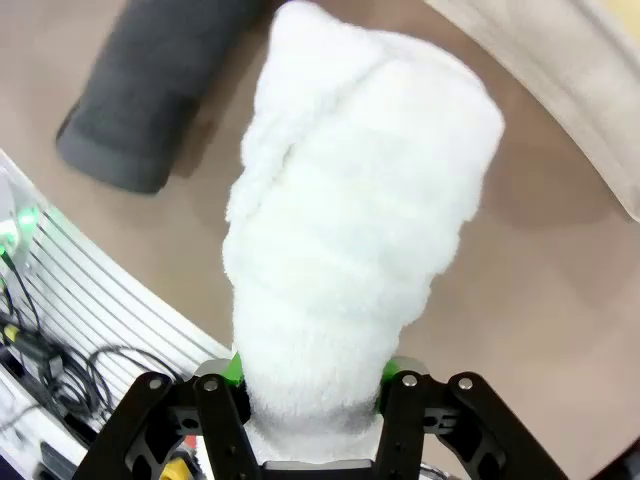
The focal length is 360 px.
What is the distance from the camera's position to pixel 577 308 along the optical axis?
0.26m

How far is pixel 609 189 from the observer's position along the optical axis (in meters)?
0.23

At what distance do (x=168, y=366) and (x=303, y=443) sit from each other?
18.51 inches

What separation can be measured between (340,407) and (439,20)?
0.785 feet

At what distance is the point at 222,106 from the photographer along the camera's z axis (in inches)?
9.50

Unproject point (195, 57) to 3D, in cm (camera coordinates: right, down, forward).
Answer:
(-7.4, -11.1, 18.2)

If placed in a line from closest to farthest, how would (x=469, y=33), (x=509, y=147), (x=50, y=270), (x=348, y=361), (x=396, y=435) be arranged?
1. (x=396, y=435)
2. (x=348, y=361)
3. (x=469, y=33)
4. (x=509, y=147)
5. (x=50, y=270)

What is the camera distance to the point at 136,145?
0.19 metres

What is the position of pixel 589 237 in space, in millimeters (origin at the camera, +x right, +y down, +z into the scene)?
(216, -9, 240)

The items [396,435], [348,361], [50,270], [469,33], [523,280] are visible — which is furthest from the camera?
[50,270]

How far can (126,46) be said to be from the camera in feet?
0.54

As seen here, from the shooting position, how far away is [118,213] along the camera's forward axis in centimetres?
27.8

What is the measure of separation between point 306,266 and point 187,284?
0.22 metres

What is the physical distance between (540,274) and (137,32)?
327 mm

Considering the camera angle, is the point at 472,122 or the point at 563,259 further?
the point at 563,259

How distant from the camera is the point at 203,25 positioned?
6.74 inches

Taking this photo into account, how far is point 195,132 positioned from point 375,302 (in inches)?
8.25

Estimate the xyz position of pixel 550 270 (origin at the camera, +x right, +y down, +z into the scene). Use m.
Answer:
(0.183, 0.017, 0.253)

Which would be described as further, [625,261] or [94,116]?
[625,261]

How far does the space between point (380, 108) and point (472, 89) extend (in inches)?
1.14

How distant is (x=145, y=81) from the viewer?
0.577 feet

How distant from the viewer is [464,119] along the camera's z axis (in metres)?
0.09

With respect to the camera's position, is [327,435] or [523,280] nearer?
[327,435]
